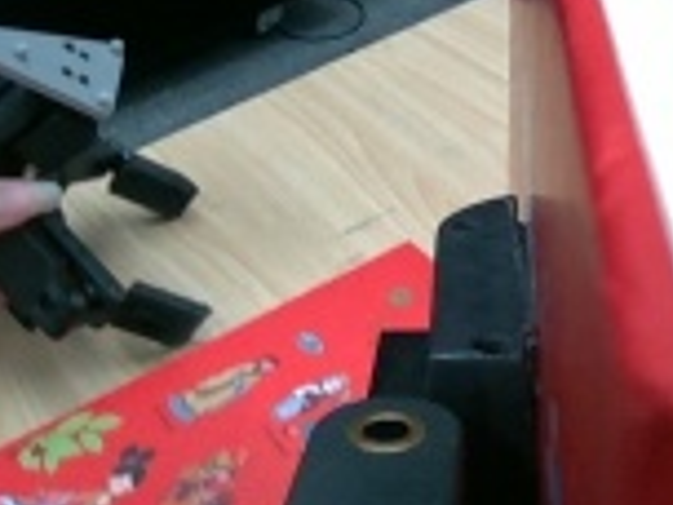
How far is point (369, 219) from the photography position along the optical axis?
503mm

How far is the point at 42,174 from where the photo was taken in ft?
1.416

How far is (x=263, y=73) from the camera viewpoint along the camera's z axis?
72.16 inches

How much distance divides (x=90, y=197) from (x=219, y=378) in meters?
0.190

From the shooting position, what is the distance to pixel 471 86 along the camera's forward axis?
0.583m

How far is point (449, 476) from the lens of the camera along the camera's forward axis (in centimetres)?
7.3

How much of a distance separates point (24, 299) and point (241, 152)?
18.1cm

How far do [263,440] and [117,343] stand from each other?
11.8 centimetres

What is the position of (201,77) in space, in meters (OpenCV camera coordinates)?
(-0.245, -0.330, 1.855)

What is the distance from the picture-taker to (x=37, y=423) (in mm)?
436

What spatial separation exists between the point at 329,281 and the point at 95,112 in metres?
0.121

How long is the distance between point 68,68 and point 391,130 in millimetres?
206

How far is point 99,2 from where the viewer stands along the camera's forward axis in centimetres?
157.1

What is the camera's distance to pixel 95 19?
158.4 centimetres

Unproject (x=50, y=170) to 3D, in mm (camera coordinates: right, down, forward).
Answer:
(-119, -35, 432)

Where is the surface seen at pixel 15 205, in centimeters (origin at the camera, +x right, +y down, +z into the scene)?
(-12.6, -1.9, 41.0)

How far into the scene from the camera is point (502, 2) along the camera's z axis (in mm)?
657

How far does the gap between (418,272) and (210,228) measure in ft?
0.437
